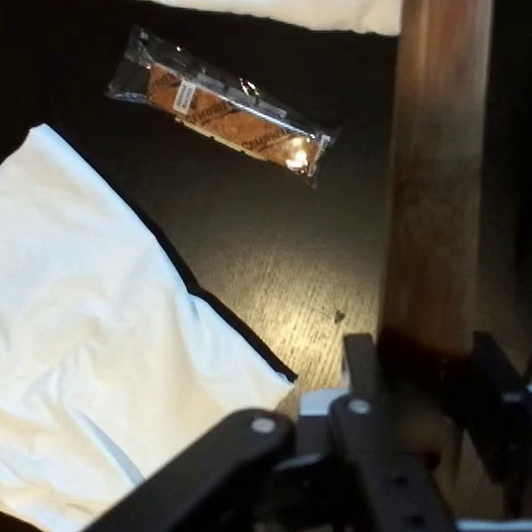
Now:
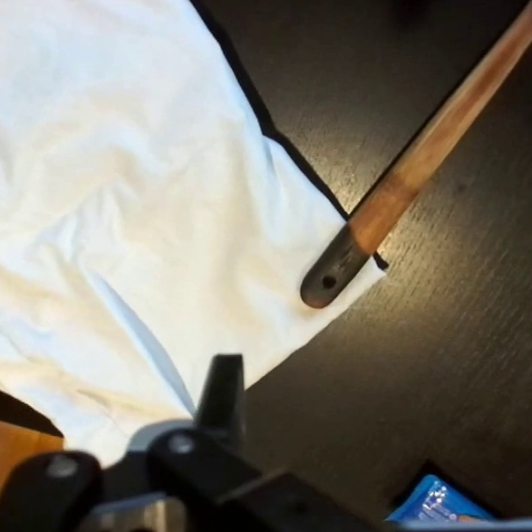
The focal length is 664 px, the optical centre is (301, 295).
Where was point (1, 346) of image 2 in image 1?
[5, 475]
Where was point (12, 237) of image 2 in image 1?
[10, 389]
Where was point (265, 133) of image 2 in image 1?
[191, 293]
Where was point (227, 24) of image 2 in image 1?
[159, 220]
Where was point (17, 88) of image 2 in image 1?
[11, 280]
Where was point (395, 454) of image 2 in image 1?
hidden
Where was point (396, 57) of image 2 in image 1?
[280, 232]
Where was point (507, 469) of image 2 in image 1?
hidden
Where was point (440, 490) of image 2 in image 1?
out of view
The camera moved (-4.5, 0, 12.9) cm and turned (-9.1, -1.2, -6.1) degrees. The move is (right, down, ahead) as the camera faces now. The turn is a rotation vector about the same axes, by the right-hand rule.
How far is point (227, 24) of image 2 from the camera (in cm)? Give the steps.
In image 1: (159, 220)
Lens distortion: small
With the camera's turn undone = (159, 220) rotated by (9.1, 1.2, 6.1) degrees = (184, 96)
Shift in y = 96 - 24 = 72 px
Pixels from centre = 96 - 295 = -199 px
Depth = (focal length · move down - pixels from centre · move ahead) / shift = (664 · 0 - (-199) · 12.9) / 72 = (0 - (-2567.1)) / 72 = 2567.1 / 72 = 35.7 cm
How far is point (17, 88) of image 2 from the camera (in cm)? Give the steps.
In image 1: (11, 280)
Lens distortion: small
With the camera's turn undone = (11, 280) rotated by (9.1, 1.2, 6.1) degrees = (31, 143)
Shift in y = 143 - 88 = 55 px
Pixels from centre = 143 - 295 = -152 px
Depth = (focal length · move down - pixels from centre · move ahead) / shift = (664 · 0 - (-152) · 12.9) / 55 = (0 - (-1960.8)) / 55 = 1960.8 / 55 = 35.7 cm
